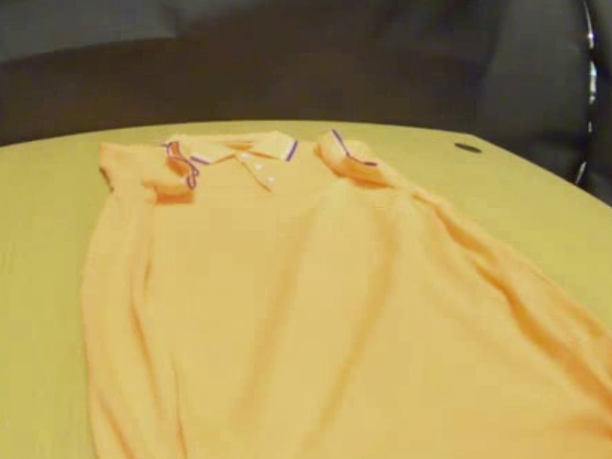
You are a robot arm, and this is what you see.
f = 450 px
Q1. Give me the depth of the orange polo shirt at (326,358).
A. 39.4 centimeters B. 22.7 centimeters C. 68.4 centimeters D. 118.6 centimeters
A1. B

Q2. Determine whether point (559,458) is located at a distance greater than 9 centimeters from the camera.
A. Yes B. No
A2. A

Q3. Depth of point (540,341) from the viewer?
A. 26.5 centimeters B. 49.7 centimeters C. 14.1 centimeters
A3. A

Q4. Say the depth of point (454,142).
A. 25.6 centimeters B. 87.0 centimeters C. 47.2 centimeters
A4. B

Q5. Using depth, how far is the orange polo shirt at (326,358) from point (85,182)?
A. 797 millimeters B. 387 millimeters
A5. B

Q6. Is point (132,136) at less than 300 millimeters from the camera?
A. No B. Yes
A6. A

